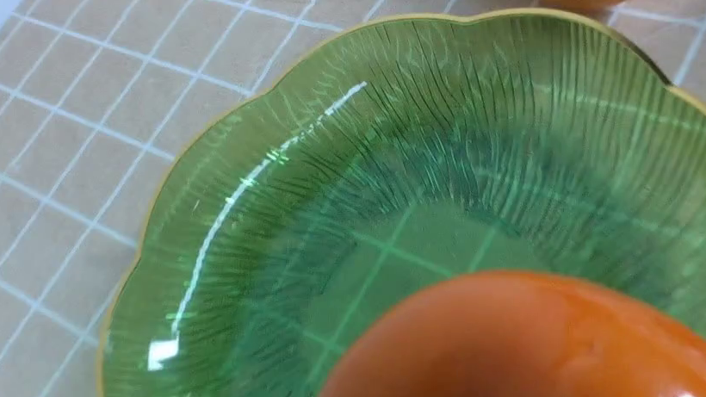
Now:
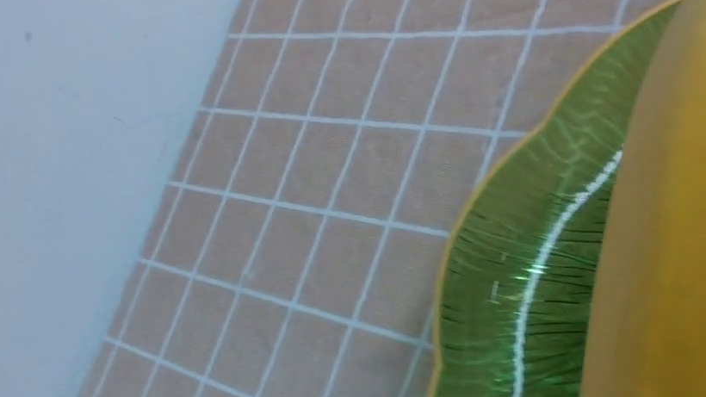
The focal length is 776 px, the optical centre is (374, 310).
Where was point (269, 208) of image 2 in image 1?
[48, 113]
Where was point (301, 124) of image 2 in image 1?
[98, 48]
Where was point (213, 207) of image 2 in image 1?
[0, 102]
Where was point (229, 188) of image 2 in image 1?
[19, 88]
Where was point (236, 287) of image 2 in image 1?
[0, 175]
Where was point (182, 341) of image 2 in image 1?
out of view
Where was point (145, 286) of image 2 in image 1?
out of view
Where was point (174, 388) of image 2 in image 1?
out of view
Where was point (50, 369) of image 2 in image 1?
out of view
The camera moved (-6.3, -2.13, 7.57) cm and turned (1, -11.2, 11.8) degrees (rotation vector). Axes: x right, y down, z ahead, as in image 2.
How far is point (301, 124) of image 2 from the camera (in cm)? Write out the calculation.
Match in image 1: (98, 48)
Lens distortion: small
Corrected for the turn = (98, 48) rotated by (-1, 11.2, -11.8) degrees = (217, 120)
Shift in x = 217 - 301 = -84 px
Pixels from centre = 217 - 374 = -157 px
Depth = (focal length * move right - pixels from centre * move ahead) / shift = (776 * (-6.3) - (-157) * 7.57) / (-84) = (-4888.8 - (-1188.49)) / (-84) = -3700.31 / (-84) = 44.1 cm
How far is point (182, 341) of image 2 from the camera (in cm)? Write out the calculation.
Match in image 1: out of view, so can't triangulate
Depth: about 43.8 cm
